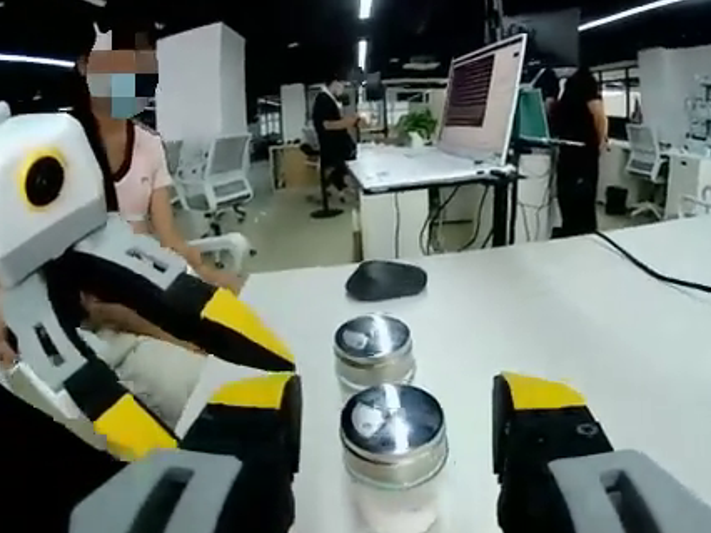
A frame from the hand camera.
- the white counter near (651, 338) z distance from camera: 10 inches.
- the point at (633, 199) distance from viewpoint: 111 inches.
- line length the point at (294, 213) to the white counter near (651, 338): 161 inches.
